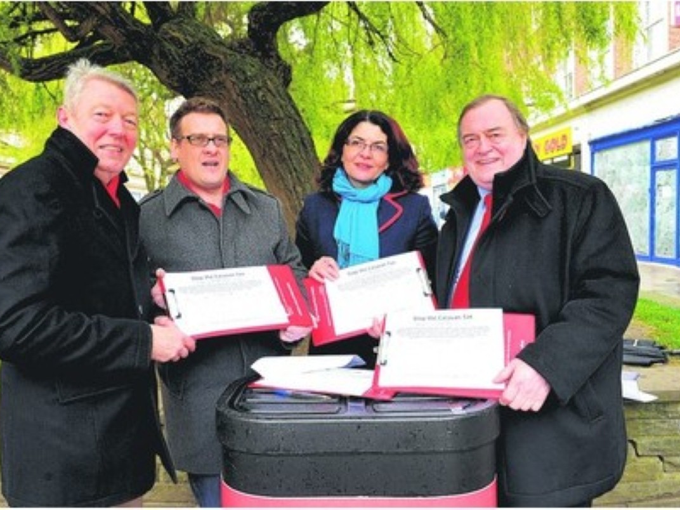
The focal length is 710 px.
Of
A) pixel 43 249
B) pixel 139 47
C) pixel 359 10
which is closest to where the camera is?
pixel 43 249

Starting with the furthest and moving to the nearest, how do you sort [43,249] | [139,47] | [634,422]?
[139,47], [634,422], [43,249]

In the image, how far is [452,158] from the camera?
35.0ft

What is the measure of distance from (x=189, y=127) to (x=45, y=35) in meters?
5.41

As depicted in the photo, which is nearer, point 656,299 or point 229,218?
point 229,218

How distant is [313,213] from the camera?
2895 millimetres

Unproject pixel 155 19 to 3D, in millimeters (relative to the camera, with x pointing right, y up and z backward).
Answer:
(-1414, 1802, -5404)

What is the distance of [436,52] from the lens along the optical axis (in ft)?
23.3

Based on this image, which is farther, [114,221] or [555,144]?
[555,144]

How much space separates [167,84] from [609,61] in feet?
48.5

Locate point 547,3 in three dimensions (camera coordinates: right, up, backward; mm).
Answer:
(1669, 2028, -5768)

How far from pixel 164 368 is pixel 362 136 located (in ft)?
3.75

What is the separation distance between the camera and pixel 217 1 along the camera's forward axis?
7544mm

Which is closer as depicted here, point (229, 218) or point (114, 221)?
point (114, 221)

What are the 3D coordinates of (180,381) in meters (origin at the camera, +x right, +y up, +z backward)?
(-0.53, -0.42, -2.35)

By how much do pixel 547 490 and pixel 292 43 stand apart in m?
6.52

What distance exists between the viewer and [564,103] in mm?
8182

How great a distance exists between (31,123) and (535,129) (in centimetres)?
1640

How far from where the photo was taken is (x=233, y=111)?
16.7ft

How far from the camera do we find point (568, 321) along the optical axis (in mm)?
1846

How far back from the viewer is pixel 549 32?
6.01m

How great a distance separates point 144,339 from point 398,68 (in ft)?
19.9

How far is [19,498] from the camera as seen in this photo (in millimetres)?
1858
